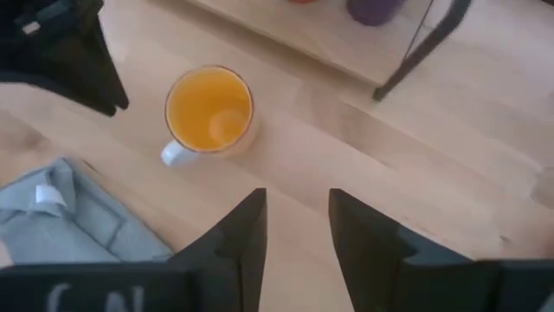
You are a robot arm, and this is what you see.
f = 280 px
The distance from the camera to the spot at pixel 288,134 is 36 cm.
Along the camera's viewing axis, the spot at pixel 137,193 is 37 cm out.
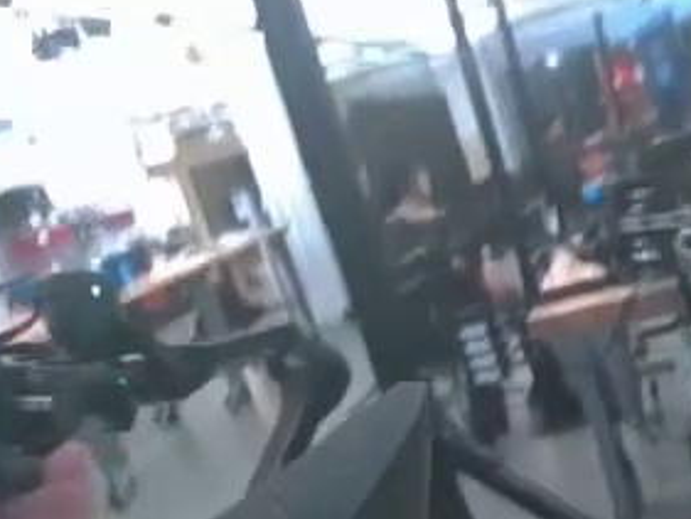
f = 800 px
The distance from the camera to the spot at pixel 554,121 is 305 cm.
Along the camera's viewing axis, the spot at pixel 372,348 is 69 cm out.
